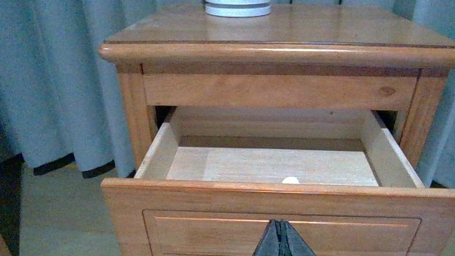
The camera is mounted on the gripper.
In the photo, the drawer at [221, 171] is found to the left of the gripper.
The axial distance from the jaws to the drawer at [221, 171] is 387 millimetres.
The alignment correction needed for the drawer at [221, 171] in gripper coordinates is 48 millimetres left and 214 millimetres down.
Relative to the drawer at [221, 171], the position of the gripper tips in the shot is lower.
